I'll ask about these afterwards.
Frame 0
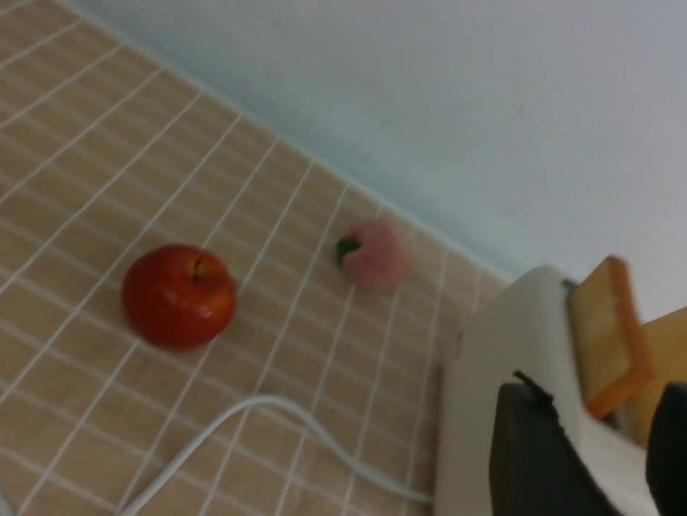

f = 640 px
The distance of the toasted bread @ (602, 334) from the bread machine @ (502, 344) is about 8.7cm.
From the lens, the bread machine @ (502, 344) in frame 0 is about 51.2cm away.
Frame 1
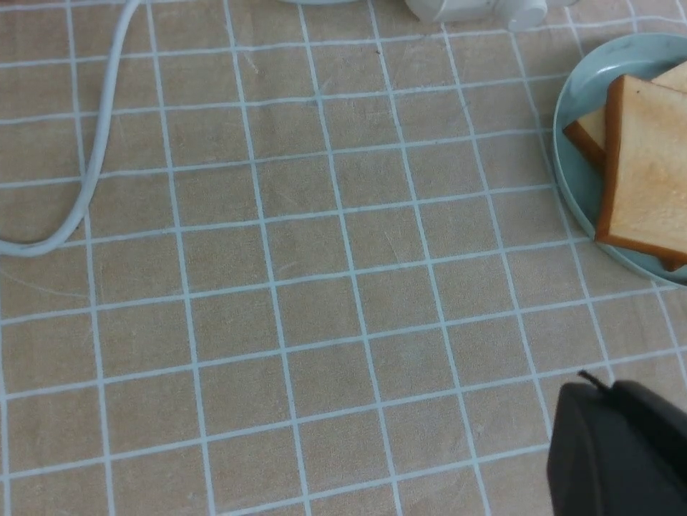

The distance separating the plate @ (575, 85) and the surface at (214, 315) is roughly 29.2cm.
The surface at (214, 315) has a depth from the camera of 35.6cm.
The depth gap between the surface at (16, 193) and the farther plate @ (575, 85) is 9.6cm.
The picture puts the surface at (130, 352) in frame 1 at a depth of 34.1cm.
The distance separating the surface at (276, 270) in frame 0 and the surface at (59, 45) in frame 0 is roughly 31.5cm.
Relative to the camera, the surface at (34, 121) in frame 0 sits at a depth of 57.1cm.
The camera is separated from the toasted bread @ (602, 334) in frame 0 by 44.4cm.
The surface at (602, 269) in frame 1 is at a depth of 41.7cm.
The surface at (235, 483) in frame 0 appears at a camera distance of 46.2cm.
